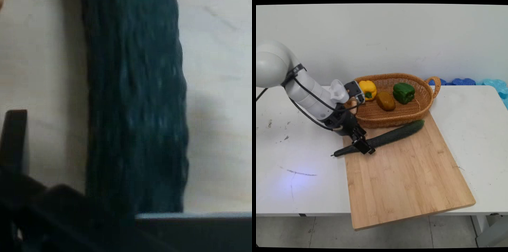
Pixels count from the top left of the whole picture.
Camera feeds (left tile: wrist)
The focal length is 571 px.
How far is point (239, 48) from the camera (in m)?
0.240
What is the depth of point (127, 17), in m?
0.202
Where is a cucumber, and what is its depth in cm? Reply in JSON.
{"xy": [131, 3], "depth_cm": 20.3}
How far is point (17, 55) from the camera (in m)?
0.227
